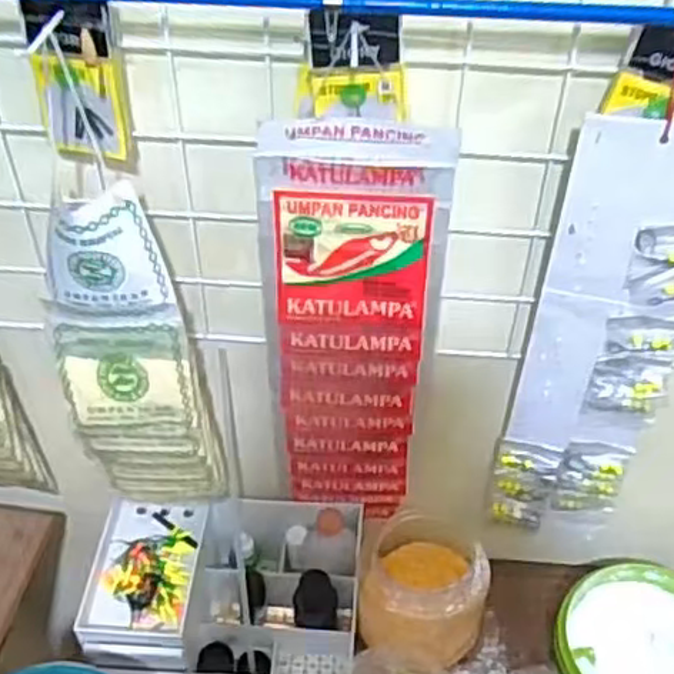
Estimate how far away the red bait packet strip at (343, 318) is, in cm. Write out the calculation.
Endpoints: (360, 118), (313, 502)
Actual span ≈ 28.3 cm
Span in pixels = sqrt((360 - 313)^2 + (502 - 118)^2) = 387 px
Focal length ≈ 880 px
Distance from the camera = focal length * actual span / span in pixels = 880 * 28.3 / 387 = 64.4 cm
